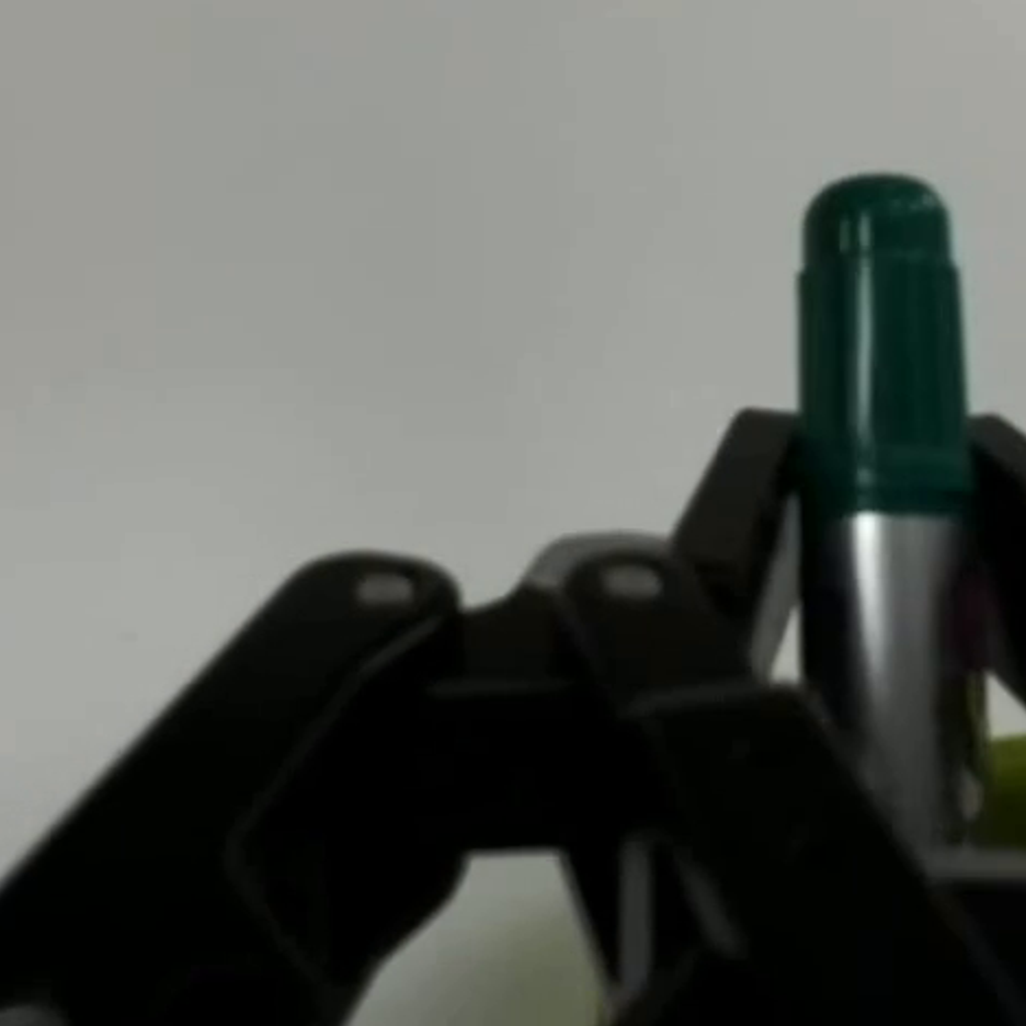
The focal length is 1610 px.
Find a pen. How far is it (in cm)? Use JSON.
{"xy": [884, 329], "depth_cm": 15.2}
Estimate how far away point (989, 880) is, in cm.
9.5
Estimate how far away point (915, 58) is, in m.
0.296
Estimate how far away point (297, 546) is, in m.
0.254
